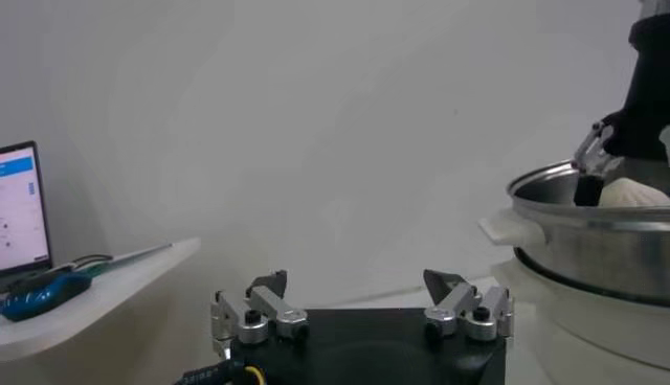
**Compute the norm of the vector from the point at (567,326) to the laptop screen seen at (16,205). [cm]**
85.2 cm.

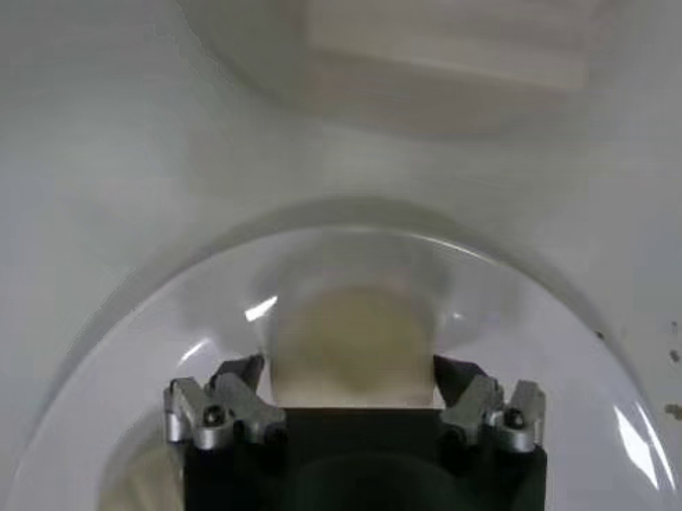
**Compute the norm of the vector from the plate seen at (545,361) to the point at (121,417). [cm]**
21.0 cm.

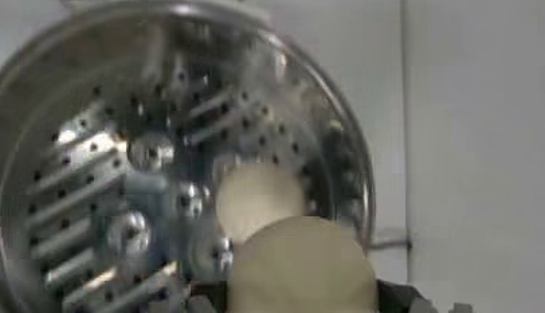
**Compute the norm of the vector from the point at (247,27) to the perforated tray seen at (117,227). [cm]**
19.7 cm.

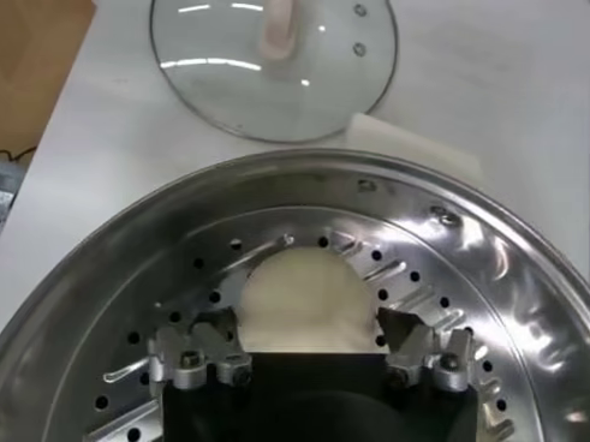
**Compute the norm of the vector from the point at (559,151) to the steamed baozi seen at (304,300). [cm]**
42.7 cm.

